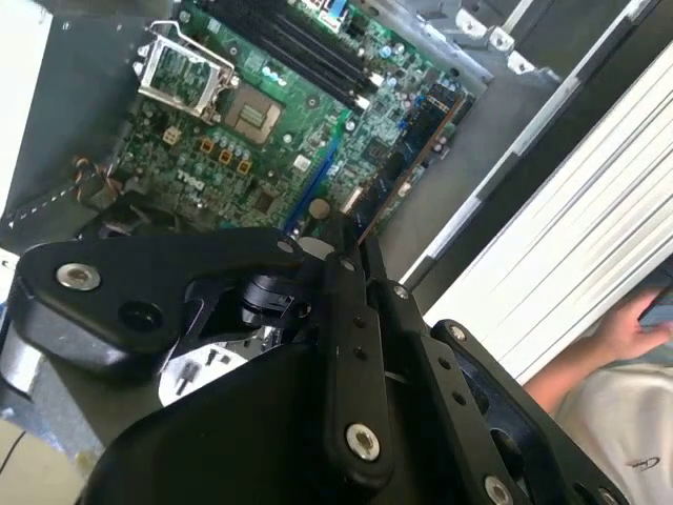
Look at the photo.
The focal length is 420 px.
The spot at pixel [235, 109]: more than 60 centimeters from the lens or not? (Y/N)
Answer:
N.
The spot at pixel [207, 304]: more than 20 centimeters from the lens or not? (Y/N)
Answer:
N.
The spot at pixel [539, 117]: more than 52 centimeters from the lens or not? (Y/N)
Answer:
N.
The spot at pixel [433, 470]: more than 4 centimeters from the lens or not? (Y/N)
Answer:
Y.
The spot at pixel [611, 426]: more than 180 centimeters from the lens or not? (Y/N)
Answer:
N.
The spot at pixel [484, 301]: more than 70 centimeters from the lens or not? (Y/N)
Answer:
N.
